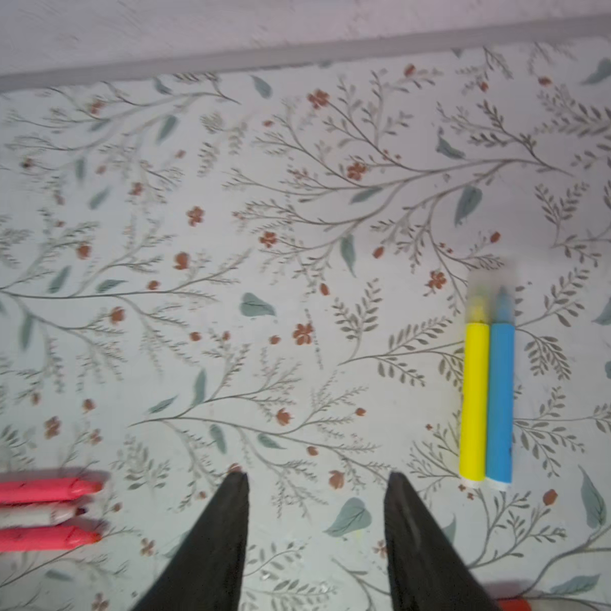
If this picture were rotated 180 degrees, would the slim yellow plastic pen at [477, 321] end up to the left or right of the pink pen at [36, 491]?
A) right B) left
B)
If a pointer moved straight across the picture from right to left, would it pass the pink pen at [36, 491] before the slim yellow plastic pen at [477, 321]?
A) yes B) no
B)
